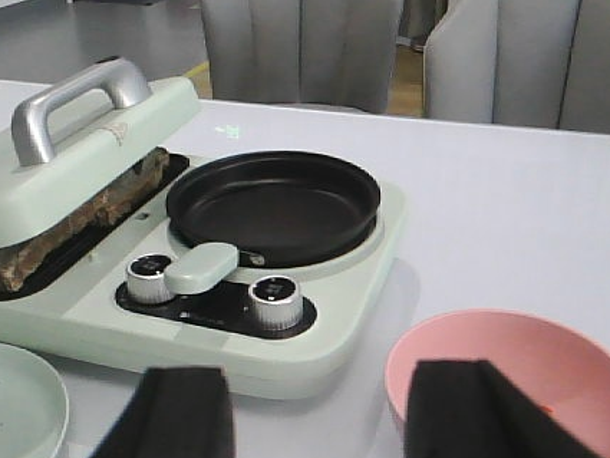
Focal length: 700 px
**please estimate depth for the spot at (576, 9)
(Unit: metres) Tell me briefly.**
The distance from the camera to the spot at (576, 9) is 1.239 m.

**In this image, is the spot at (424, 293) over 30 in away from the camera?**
No

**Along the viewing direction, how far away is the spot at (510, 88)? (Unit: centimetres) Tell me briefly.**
In this image, the depth of the spot at (510, 88) is roughly 127.9 cm.

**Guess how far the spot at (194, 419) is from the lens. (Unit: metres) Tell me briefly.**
Measured from the camera, the spot at (194, 419) is 0.097 m away.

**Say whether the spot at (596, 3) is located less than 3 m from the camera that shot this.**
Yes

